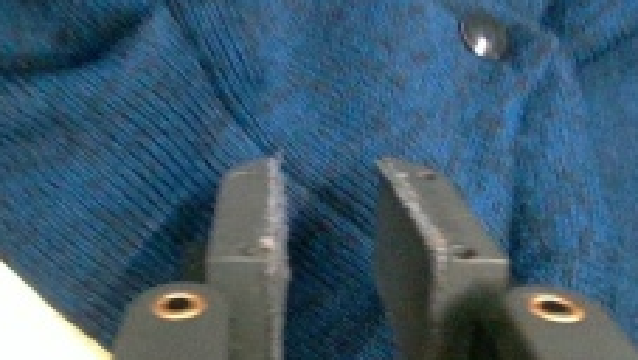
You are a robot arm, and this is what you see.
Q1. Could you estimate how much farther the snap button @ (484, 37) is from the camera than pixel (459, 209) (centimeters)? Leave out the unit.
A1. 5.5

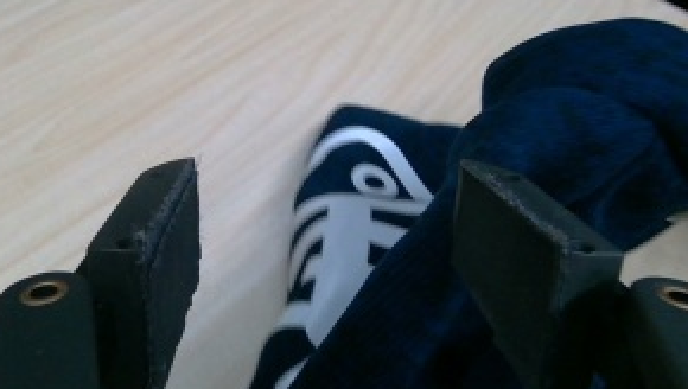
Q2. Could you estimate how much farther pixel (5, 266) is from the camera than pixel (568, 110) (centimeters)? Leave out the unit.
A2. 6.6

